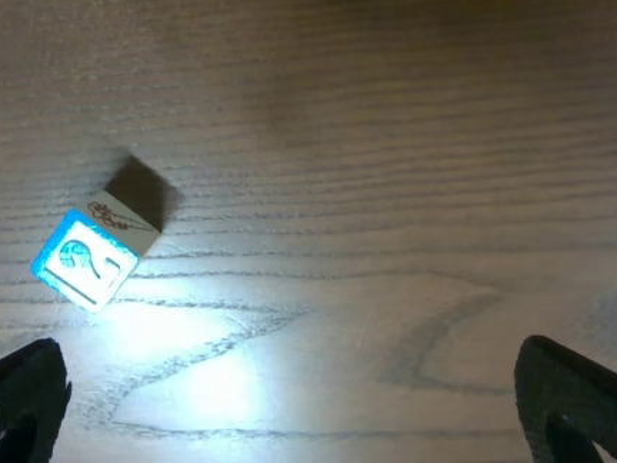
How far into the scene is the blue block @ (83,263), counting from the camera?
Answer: Somewhere near 16.0 centimetres.
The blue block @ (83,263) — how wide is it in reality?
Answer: The blue block @ (83,263): about 2.9 centimetres.
